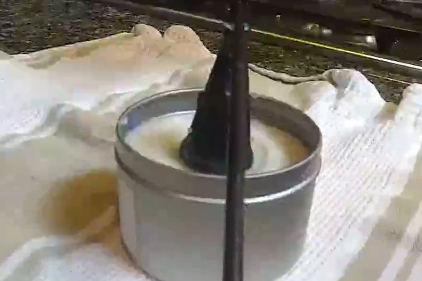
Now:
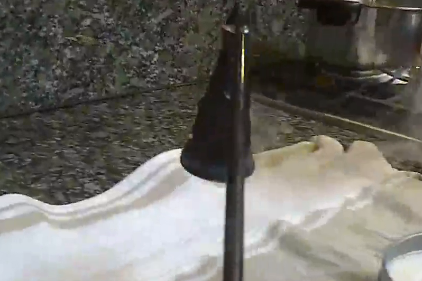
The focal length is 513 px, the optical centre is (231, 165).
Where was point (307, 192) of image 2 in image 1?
[110, 79]
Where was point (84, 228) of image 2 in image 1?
out of view
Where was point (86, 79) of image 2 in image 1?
out of view
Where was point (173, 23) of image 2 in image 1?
out of view
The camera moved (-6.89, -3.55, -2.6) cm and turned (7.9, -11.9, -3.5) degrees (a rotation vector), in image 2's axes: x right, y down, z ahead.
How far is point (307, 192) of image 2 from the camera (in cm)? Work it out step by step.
In image 1: (110, 79)
Lens distortion: small
With the camera's turn undone = (110, 79) rotated by (-7.9, 11.9, 3.5) degrees = (223, 148)
Disparity in x = 223 − 307 = -84 px
Pixels from centre = 223 − 231 = -8 px
Depth = (focal length × move right − pixels from centre × move ahead) ÷ disparity = (513 × (-6.89) − (-8) × (-2.6)) ÷ (-84) = (-3534.57 − 20.8) ÷ (-84) = -3555.37 ÷ (-84) = 42.3 cm
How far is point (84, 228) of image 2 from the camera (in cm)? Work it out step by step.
In image 1: out of view, so can't triangulate
Depth ≈ 34.6 cm
